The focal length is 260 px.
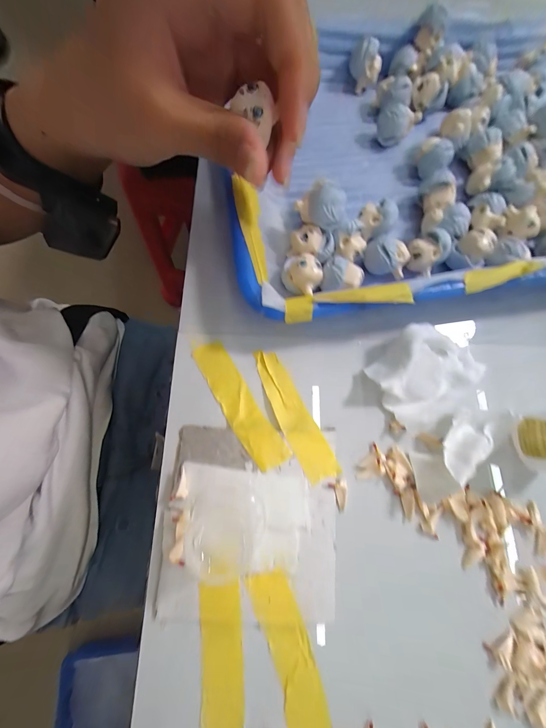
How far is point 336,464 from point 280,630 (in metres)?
0.08

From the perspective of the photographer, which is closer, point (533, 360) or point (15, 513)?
point (533, 360)

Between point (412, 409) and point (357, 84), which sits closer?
point (412, 409)

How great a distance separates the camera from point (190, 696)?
0.411ft

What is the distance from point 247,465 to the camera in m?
0.15

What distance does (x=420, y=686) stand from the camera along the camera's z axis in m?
0.13

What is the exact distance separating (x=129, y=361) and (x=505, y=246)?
36.8cm

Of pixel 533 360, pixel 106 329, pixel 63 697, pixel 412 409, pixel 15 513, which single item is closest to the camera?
pixel 412 409

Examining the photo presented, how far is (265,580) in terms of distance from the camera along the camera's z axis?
0.13 meters

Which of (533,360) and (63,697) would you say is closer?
(533,360)

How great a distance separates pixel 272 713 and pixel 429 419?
6.52 inches

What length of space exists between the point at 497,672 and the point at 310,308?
0.21 meters

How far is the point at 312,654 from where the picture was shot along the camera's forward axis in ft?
0.43

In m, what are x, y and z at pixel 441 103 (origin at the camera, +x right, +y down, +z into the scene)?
(0.136, -0.210, 0.212)

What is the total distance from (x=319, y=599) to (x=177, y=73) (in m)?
0.25

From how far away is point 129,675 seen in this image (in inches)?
25.93

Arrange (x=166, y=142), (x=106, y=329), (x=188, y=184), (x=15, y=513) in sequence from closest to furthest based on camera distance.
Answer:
(x=166, y=142)
(x=15, y=513)
(x=106, y=329)
(x=188, y=184)

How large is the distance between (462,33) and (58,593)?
2.021 feet

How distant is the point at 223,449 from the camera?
15.0cm

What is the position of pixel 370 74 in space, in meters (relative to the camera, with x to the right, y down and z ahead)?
(0.079, -0.237, 0.216)

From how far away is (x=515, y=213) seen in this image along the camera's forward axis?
17.6cm

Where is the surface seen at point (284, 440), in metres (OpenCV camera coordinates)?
(0.007, 0.044, 0.152)

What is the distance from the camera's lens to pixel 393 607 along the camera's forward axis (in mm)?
140
